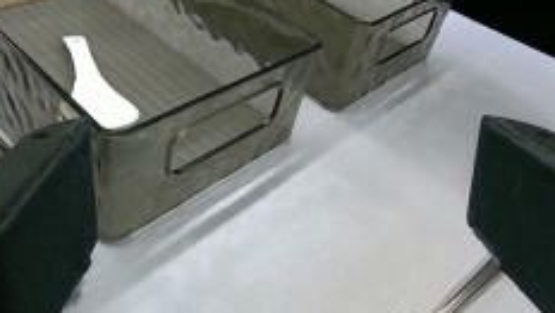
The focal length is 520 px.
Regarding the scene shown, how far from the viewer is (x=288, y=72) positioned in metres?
0.291

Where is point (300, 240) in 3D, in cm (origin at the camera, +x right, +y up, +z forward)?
(1.2, -4.6, 29.4)

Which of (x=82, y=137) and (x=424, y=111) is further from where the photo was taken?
(x=424, y=111)

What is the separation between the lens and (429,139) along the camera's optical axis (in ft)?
1.283

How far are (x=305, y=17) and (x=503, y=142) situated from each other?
293 millimetres

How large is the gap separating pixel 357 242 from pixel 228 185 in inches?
3.19

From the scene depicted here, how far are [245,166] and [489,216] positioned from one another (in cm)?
23.7

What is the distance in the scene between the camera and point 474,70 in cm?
48.9

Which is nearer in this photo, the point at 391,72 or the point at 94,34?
the point at 94,34

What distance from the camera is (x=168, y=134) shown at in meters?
0.238

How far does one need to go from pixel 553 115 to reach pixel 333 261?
0.281m

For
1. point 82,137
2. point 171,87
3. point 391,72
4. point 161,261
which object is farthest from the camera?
point 391,72

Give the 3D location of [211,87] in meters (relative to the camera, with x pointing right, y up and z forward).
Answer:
(-0.048, 0.051, 0.374)

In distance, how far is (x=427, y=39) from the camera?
44.4cm

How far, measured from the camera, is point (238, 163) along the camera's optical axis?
315 millimetres

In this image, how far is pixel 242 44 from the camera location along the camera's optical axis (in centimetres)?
35.2

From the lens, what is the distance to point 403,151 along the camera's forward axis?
373mm

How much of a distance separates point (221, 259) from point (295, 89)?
0.109 meters

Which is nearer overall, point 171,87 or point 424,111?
point 171,87

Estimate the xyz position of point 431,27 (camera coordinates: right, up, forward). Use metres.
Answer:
(0.129, 0.109, 0.436)

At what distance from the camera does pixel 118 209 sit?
0.805 ft

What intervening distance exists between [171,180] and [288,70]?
89mm

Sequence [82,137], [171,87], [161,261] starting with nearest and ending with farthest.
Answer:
[82,137]
[161,261]
[171,87]
